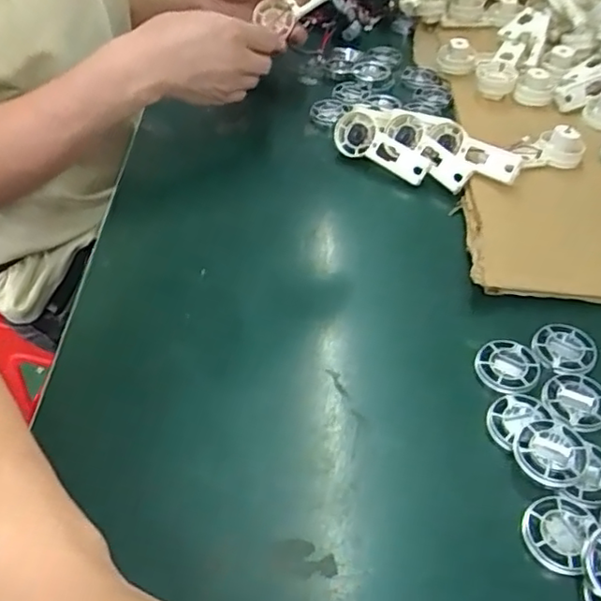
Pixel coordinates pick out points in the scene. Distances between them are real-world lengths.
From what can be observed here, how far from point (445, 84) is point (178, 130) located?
271mm

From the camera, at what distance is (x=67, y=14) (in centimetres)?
51.5

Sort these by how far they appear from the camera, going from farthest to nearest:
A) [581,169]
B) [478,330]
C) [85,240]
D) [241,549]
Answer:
1. [85,240]
2. [581,169]
3. [478,330]
4. [241,549]

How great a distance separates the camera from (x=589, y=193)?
0.485m

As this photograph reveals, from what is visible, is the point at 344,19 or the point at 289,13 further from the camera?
the point at 344,19

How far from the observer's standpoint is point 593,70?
0.576 metres

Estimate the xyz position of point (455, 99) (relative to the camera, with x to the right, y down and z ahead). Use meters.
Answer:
(0.151, -0.196, 0.595)

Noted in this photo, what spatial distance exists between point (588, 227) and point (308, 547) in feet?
1.022

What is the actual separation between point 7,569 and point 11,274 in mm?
493

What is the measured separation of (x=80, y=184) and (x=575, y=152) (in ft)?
1.509

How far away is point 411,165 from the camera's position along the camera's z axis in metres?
0.516

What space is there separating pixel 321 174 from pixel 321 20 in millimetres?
257

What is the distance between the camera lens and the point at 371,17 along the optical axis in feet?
2.352

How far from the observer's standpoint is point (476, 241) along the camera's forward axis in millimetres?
454

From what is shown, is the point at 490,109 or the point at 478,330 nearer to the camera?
the point at 478,330

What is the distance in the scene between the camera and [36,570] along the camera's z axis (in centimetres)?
21.5

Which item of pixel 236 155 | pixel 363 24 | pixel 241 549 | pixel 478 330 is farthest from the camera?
pixel 363 24

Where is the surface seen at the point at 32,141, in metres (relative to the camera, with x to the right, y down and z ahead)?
(-0.214, -0.126, 0.486)

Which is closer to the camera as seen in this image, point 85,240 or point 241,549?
point 241,549

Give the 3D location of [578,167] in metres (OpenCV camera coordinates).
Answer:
(0.231, -0.111, 0.506)

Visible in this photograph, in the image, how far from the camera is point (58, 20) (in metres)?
0.512

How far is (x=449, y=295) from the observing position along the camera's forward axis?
440 millimetres

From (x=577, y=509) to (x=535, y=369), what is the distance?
90 millimetres
